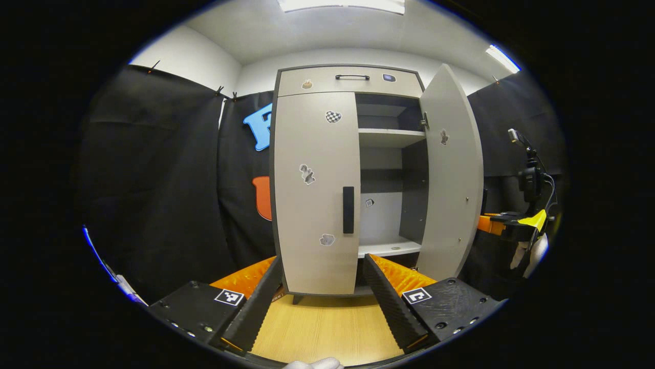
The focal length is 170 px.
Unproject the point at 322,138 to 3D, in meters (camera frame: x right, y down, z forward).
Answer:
(-0.009, -0.150, 0.433)

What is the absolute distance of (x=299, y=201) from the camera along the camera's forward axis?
44.5 centimetres

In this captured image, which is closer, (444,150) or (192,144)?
(444,150)

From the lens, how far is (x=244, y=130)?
0.898 meters

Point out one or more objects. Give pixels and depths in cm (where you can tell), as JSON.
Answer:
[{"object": "handle", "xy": [352, 75], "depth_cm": 40.5}, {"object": "table", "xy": [322, 328]}, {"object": "shelves", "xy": [391, 137], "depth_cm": 48.9}]

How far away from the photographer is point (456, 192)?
0.293 m

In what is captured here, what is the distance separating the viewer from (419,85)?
1.301ft

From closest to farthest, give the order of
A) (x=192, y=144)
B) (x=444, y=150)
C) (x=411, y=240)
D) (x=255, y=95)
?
1. (x=444, y=150)
2. (x=411, y=240)
3. (x=192, y=144)
4. (x=255, y=95)

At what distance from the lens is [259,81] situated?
3.698 ft

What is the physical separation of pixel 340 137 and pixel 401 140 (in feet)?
0.819

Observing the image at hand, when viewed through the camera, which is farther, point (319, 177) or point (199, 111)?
point (199, 111)

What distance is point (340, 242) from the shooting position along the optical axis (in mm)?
453

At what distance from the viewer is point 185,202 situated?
0.607 m

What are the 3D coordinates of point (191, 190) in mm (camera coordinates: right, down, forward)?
(-705, 23, 649)

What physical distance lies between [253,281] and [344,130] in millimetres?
436

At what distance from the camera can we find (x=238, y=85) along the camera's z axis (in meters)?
1.149

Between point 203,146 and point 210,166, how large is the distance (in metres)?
0.147

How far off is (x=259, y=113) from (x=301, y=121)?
66.2cm
